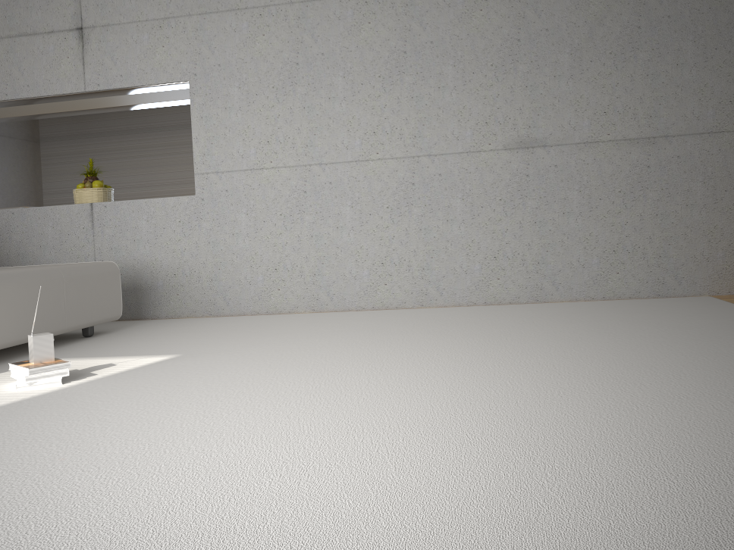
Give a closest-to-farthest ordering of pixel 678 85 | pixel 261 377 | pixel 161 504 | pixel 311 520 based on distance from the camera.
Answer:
pixel 311 520, pixel 161 504, pixel 261 377, pixel 678 85

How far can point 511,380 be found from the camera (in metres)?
2.65

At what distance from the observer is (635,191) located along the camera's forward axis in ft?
16.1

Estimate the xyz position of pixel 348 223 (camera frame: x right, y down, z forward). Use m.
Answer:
(-0.15, -0.41, 5.32)

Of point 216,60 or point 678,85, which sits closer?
point 678,85

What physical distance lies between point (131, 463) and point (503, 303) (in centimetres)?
364

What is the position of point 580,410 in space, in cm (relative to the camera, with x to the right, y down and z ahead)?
(68, 43, 217)

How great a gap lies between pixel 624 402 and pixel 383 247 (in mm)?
3197

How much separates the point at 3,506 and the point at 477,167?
13.4 feet

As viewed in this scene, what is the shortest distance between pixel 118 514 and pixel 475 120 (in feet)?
13.6

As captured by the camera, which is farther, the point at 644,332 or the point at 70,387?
the point at 644,332

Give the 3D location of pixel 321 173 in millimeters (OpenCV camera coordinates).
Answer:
(-361, -811, 5324)

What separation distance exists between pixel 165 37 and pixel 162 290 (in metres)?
2.11

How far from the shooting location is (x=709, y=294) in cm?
488

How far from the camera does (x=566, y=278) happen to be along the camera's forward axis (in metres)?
5.05

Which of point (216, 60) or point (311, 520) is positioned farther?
point (216, 60)

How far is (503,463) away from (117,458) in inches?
43.5

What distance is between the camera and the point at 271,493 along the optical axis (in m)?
1.65

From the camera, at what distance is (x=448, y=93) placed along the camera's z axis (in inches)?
201

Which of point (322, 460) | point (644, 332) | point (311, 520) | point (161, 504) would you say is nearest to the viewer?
point (311, 520)

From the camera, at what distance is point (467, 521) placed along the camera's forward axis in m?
1.43

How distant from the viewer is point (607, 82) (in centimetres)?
489

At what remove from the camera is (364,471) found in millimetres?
1759
